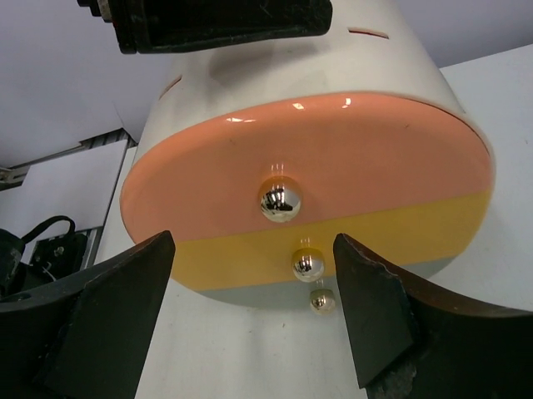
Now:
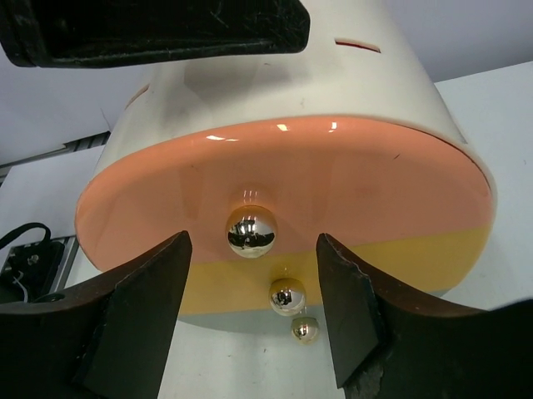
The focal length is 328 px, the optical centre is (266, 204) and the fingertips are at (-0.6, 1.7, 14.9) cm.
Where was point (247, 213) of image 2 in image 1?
[276, 183]
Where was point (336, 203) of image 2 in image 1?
[353, 171]
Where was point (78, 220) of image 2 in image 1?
[123, 201]
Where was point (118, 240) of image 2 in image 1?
[159, 214]
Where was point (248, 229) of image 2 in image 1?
[278, 196]
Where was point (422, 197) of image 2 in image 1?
[429, 163]
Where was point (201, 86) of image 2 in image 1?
[230, 72]
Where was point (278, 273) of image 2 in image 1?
[300, 241]
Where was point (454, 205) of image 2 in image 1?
[457, 171]
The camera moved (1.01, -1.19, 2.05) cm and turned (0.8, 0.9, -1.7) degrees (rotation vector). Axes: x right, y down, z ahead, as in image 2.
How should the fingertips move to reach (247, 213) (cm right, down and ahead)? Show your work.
Same point in image 1: (276, 183)
Lens distortion: small
Without the rotation = (276, 183) rotated by (-0.8, -0.9, 1.7) degrees = (271, 188)
Parallax in y = 188 - 213 = -25 px
Pixels from centre = 188 - 204 = -16 px
Depth = (focal length · move down - pixels from centre · move ahead) / parallax = (328 · (-1.19) - (-16) · 2.05) / (-25) = (-390.32 - (-32.8)) / (-25) = -357.52 / (-25) = 14.3 cm
Right of the camera = (x - centre x) · depth / focal length = (247 - 266) · 14.3 / 328 = -0.8 cm
Down from the camera = (y - centre y) · depth / focal length = (213 - 204) · 14.3 / 328 = 0.4 cm
Offset = (right, down, depth) - fingertips = (-0.8, 0.4, 14.3) - (-0.6, 1.7, 14.9) = (-0.2, -1.3, -0.6) cm
Between the fingers? maybe
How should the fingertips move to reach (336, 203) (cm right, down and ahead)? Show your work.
Same point in image 1: (353, 171)
Lens distortion: small
Without the rotation = (353, 171) rotated by (-0.8, -0.9, 1.7) degrees = (348, 178)
Parallax in y = 178 - 203 = -25 px
Pixels from centre = 178 - 204 = -26 px
Depth = (focal length · move down - pixels from centre · move ahead) / parallax = (328 · (-1.19) - (-26) · 2.05) / (-25) = (-390.32 - (-53.3)) / (-25) = -337.02 / (-25) = 13.5 cm
Right of the camera = (x - centre x) · depth / focal length = (336 - 266) · 13.5 / 328 = 2.9 cm
Down from the camera = (y - centre y) · depth / focal length = (203 - 204) · 13.5 / 328 = 0.0 cm
Offset = (right, down, depth) - fingertips = (2.9, 0.0, 13.5) - (-0.6, 1.7, 14.9) = (3.5, -1.7, -1.4) cm
Between the fingers? no
